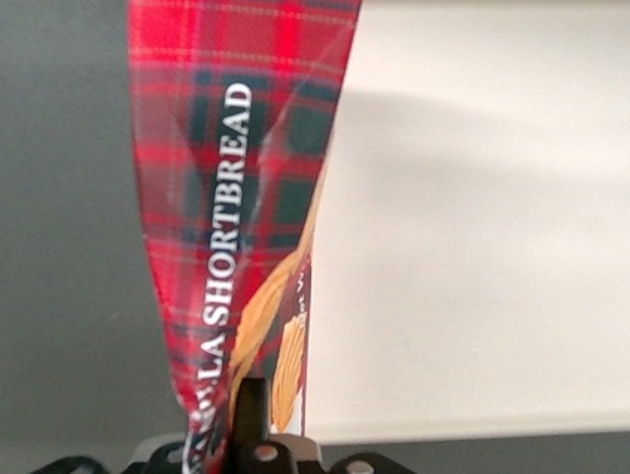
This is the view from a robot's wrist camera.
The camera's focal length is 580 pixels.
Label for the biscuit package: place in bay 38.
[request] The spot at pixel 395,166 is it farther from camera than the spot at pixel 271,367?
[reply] Yep
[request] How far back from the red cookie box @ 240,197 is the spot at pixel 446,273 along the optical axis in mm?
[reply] 257
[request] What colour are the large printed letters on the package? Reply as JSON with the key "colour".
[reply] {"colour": "white"}
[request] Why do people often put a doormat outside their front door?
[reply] So that people can wipe dirt off their shoes before going in.
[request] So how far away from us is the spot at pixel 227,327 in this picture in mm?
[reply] 101
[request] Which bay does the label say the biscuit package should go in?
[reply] Bay 38
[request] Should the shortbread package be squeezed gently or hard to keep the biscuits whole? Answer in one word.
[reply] Gently
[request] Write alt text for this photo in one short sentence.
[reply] A gripper at a tartan shortbread package, with a pale surface beside it.
